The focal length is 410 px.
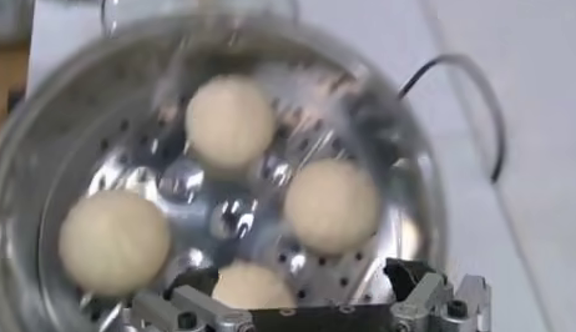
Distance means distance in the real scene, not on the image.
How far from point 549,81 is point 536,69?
0.071ft

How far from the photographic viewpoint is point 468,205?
546 mm

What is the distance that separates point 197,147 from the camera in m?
0.321

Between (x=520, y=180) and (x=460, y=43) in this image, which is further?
(x=460, y=43)

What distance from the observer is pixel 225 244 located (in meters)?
0.321

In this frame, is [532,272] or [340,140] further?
[532,272]

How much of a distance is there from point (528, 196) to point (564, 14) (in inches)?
8.71

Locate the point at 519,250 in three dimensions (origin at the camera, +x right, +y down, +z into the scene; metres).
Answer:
(0.296, 0.108, 0.524)

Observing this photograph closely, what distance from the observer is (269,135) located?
32.6 cm

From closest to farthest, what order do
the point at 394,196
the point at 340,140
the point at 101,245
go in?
the point at 101,245 < the point at 394,196 < the point at 340,140

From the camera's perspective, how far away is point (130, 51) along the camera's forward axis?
32.0cm

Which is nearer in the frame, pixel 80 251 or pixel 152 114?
pixel 80 251

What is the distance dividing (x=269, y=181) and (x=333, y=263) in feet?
0.280

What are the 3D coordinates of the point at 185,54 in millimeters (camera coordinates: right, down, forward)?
(-88, -95, 351)

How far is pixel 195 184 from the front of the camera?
34.0 cm

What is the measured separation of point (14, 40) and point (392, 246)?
155.8 centimetres

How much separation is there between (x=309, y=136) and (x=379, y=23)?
0.365 metres

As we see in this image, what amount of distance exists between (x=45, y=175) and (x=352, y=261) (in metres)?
0.245

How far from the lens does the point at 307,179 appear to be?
0.306m

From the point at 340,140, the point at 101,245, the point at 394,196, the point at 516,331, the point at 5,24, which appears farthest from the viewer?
the point at 5,24

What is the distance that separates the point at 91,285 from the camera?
27.9 cm

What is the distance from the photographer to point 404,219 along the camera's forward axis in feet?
1.029

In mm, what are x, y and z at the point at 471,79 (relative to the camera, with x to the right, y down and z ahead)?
(258, -121, 582)
